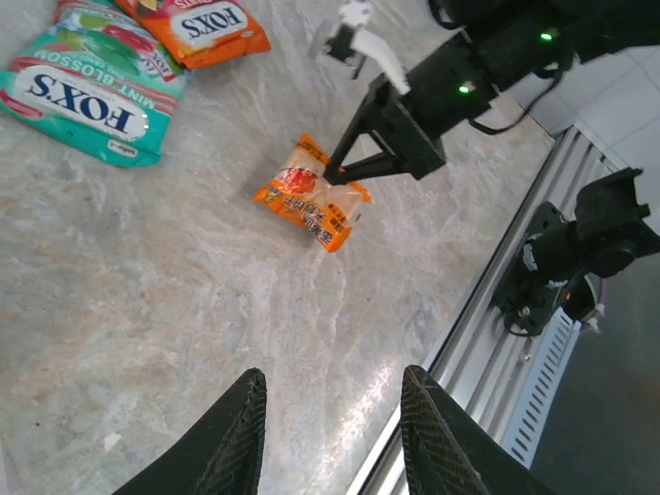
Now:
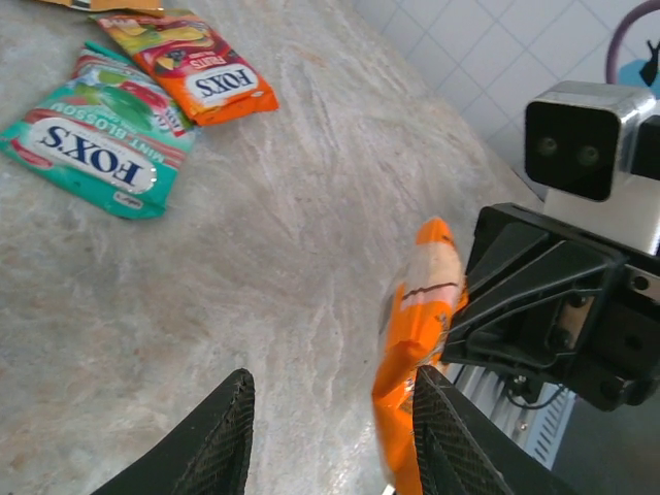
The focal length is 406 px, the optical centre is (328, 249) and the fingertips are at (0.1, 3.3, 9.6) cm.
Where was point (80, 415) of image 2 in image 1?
[94, 354]
